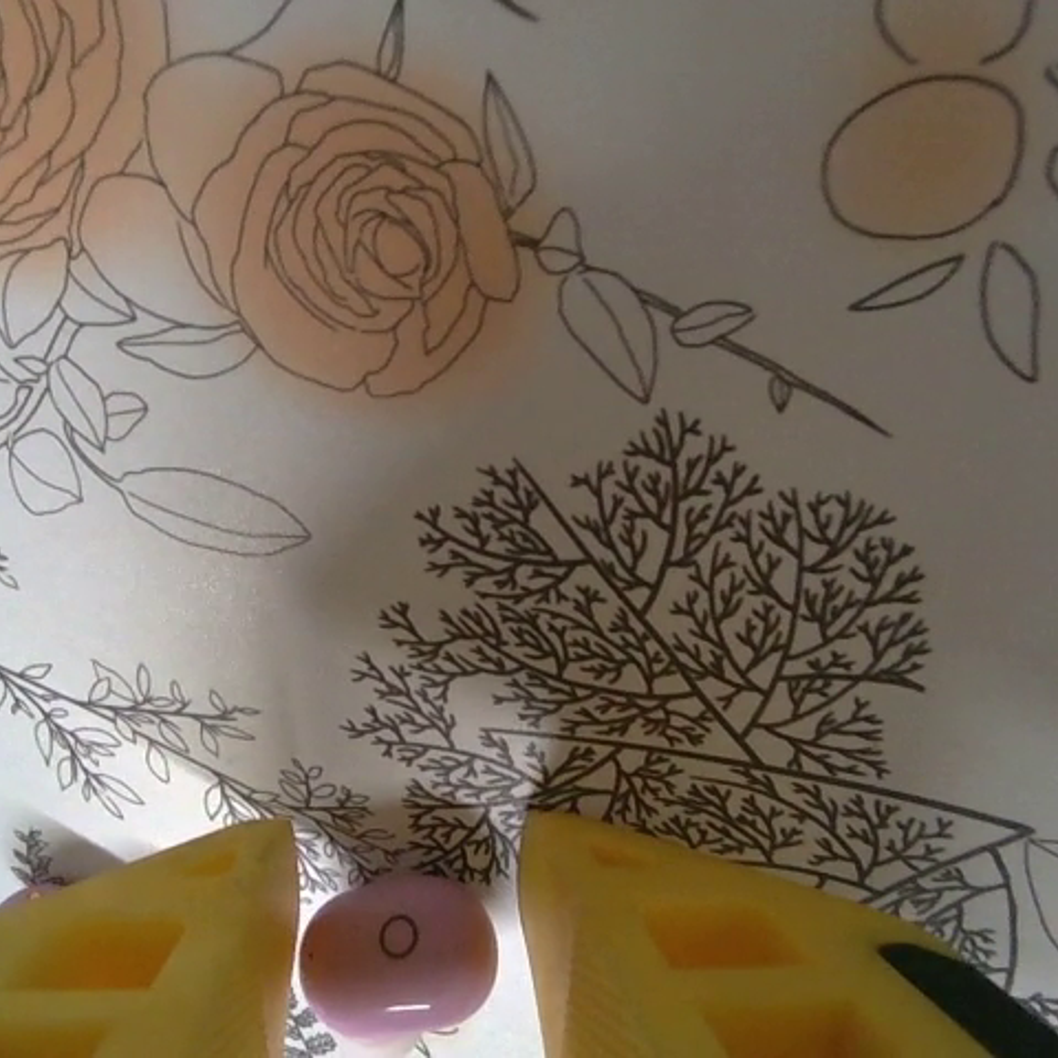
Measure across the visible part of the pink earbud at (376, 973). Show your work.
Actual size ≈ 2.1 cm
Opposite edges: (308, 1008), (489, 917)
Size in pixels = √((489 - 308)² + (1008 - 917)²) = 203 px
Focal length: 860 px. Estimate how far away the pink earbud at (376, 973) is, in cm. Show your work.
Depth = focal length × actual size / size in pixels = 860 × 2.1 / 203 = 8.9 cm
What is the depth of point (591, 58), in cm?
6.3
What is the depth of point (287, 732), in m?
0.094
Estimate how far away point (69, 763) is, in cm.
10.5
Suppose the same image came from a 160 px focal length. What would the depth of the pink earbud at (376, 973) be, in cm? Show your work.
Depth = focal length × actual size / size in pixels = 160 × 2.1 / 203 = 1.7 cm
